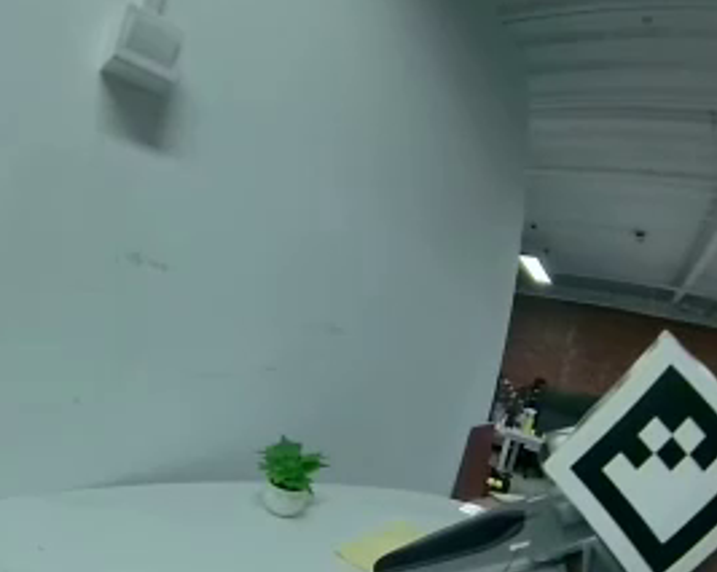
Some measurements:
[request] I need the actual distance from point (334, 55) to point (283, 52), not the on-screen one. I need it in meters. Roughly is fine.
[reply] About 0.15 m apart.
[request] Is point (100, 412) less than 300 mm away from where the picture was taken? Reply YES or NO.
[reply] NO
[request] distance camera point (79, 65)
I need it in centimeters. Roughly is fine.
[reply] Close to 40 cm.
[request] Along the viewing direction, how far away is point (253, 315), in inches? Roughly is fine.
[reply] About 25 in.
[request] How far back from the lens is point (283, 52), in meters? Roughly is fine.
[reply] The camera is 0.69 m from point (283, 52).
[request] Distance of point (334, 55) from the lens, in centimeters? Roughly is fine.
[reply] The camera is 80 cm from point (334, 55).
